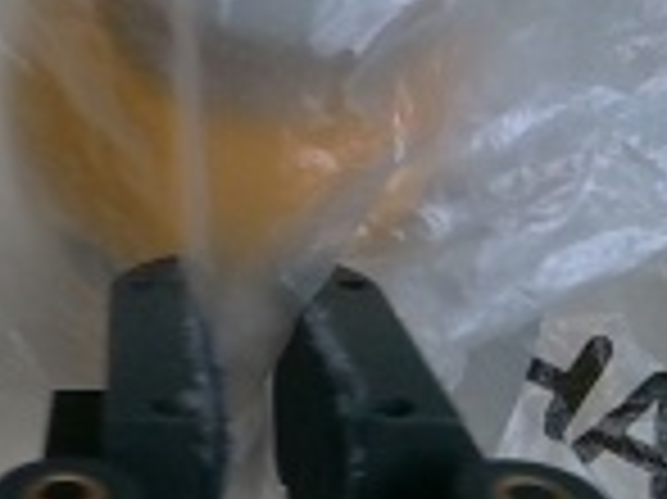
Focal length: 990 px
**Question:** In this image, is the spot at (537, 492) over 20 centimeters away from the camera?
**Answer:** Nope

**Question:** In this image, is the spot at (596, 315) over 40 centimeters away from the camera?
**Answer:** Nope

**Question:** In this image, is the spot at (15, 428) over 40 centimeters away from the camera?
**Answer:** Nope

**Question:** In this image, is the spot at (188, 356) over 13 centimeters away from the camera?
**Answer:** Nope

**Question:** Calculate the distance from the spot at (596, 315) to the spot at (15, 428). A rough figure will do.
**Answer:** About 5 inches

